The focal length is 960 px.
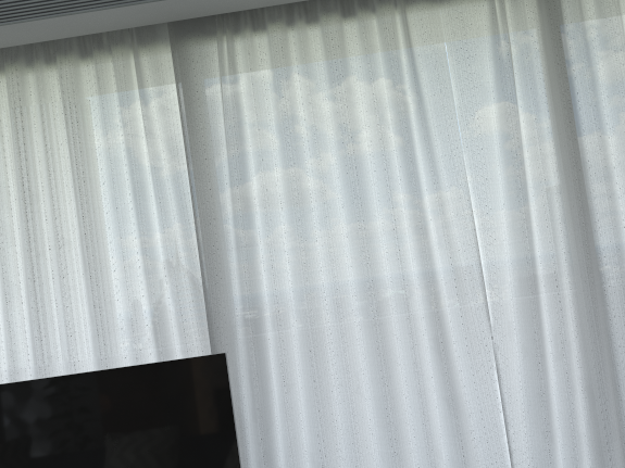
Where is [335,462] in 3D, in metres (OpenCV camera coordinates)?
(0.09, 0.89, 3.78)

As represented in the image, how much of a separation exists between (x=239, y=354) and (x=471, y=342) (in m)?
0.92

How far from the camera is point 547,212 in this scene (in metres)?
3.73

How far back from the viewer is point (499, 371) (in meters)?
3.73

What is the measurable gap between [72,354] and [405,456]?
4.57ft

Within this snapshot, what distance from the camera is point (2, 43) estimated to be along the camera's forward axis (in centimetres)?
383

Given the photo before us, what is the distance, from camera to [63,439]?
2.52 meters

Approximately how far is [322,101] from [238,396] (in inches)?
48.5

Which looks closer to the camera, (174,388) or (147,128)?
(174,388)

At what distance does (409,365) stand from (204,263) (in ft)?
2.98

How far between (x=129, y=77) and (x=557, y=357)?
6.72 ft

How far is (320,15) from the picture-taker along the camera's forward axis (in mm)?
3858

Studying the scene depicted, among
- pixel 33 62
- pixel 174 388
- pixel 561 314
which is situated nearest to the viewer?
pixel 174 388

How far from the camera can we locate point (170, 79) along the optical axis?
3935 mm

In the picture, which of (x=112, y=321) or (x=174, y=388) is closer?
(x=174, y=388)

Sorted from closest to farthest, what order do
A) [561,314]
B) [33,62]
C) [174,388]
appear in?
[174,388], [561,314], [33,62]

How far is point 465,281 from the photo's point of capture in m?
3.77

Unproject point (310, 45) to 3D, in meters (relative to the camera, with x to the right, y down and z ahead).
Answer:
(-0.01, -0.77, 3.89)

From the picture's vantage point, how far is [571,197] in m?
3.72

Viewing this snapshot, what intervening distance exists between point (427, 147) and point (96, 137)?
1364 millimetres

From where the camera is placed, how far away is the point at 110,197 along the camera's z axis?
3.96m

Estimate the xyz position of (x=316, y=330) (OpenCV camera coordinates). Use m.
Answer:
(0.02, 0.38, 3.78)

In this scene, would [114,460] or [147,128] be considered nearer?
[114,460]
